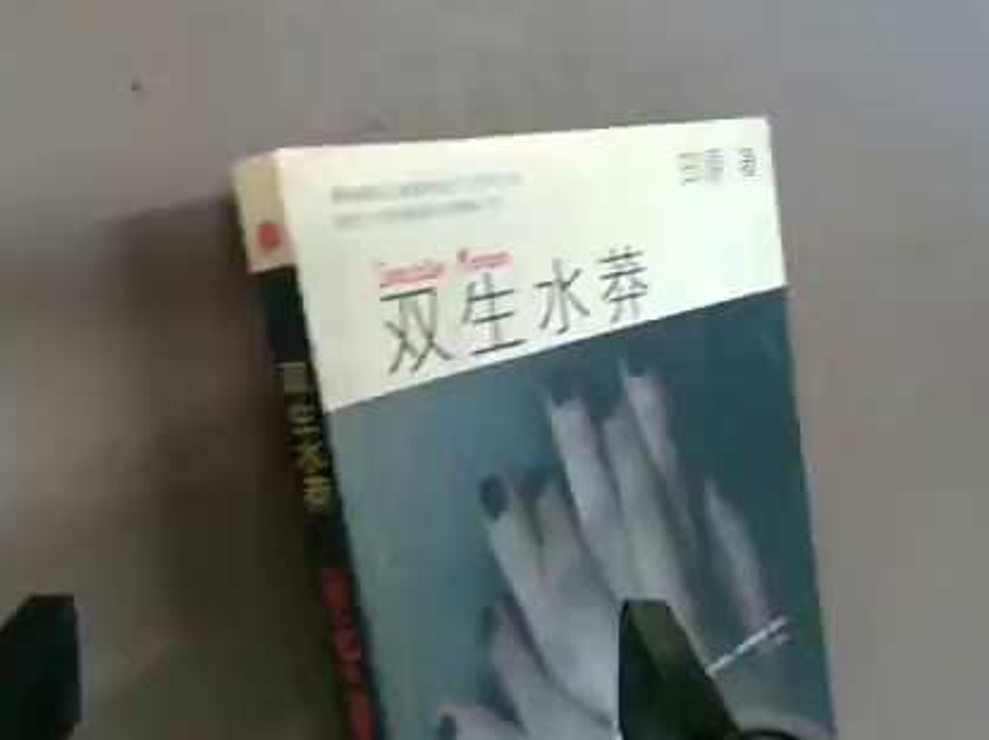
**Question:** how far forward must the claw go to be level with the book near x=529, y=330
I need it in centimetres. No need to be exact. Number only.
**Answer:** 6

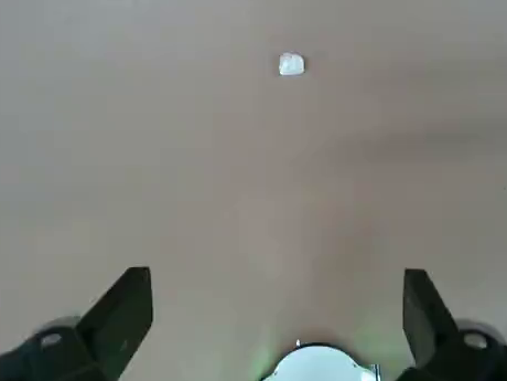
**Question:** how far forward must the claw go to be level with the small pale scrap near x=292, y=64
I need it in centimetres. No need to be exact. Number only.
**Answer:** 41

